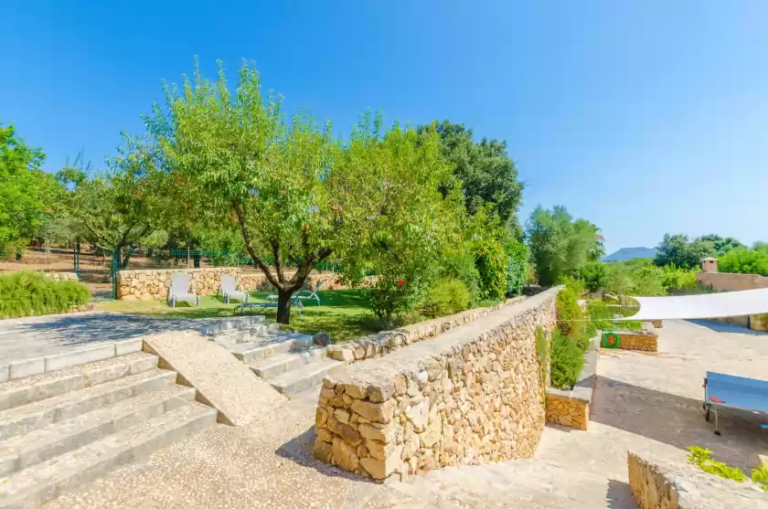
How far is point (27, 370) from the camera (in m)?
3.670
